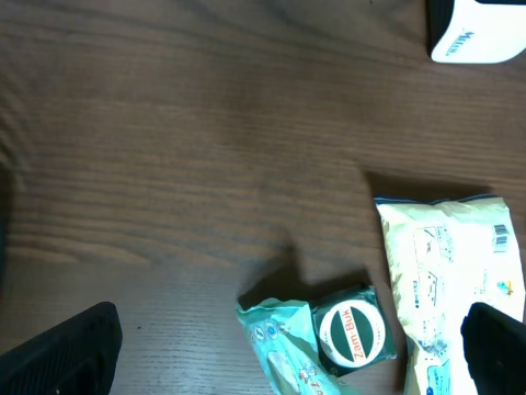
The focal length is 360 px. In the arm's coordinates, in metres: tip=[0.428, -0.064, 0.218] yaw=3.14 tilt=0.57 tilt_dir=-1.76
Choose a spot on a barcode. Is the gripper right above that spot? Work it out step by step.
Barcode: pixel (501, 230)
Spot straight below the gripper: (257, 263)
Error right in the picture ≈ 0.200 m
Error up in the picture ≈ 0.029 m
Picture right, in the arm's axes = (cos(yaw), sin(yaw)) = (cos(3.14), sin(3.14)) = (-1.000, 0.002)
Picture up, in the arm's axes = (-sin(yaw), cos(yaw)) = (-0.002, -1.000)
Move = error right × picture right + error up × picture up = 0.200 × (-1.000, 0.002) + 0.029 × (-0.002, -1.000) = (-0.200, -0.029) m
New position = tip + move = (0.428, -0.064) + (-0.200, -0.029) = (0.228, -0.093) m
Length of the move = √((-0.200)² + (-0.029)²) = 0.202 m
Lined up (within 0.02 m)? 0.202 ≥ 0.02, so no
